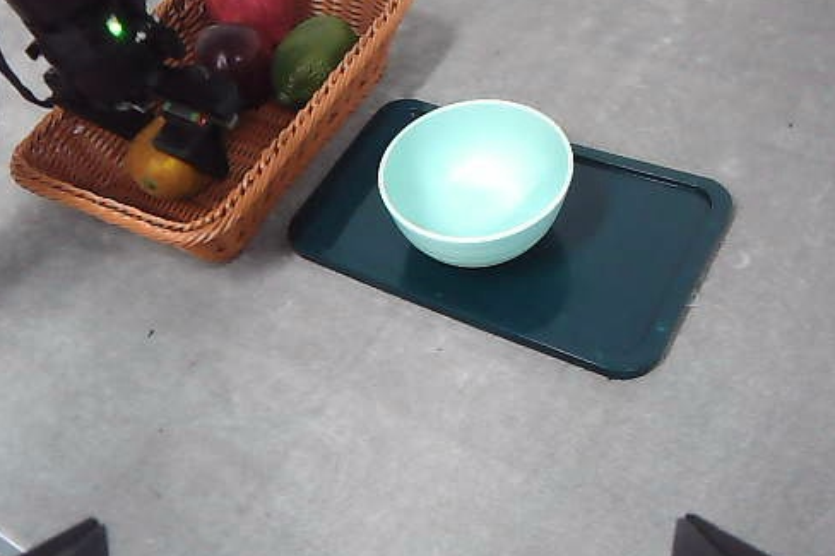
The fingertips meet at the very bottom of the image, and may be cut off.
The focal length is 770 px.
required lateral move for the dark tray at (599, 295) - Right.
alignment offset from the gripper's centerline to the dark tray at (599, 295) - Right: 12.9 cm and down: 6.5 cm.
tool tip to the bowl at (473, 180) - 42.8 cm.
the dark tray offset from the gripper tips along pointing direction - 35.4 cm.
